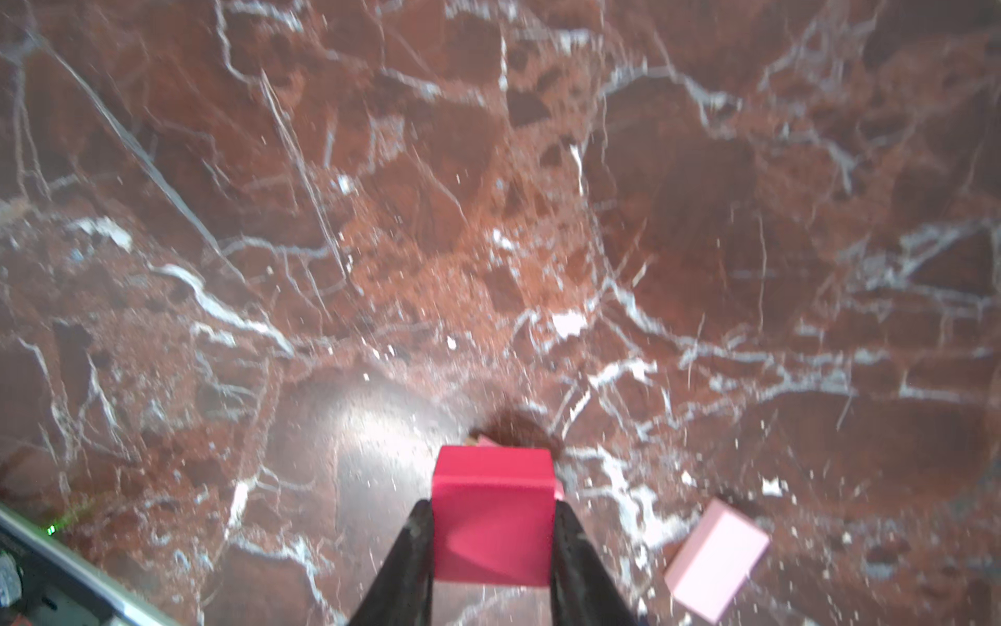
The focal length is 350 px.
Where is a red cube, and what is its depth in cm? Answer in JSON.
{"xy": [491, 485], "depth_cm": 8.5}
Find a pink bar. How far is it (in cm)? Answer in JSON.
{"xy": [724, 546], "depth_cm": 21.1}
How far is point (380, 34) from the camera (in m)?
0.231
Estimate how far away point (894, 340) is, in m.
0.207
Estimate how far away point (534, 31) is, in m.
0.220
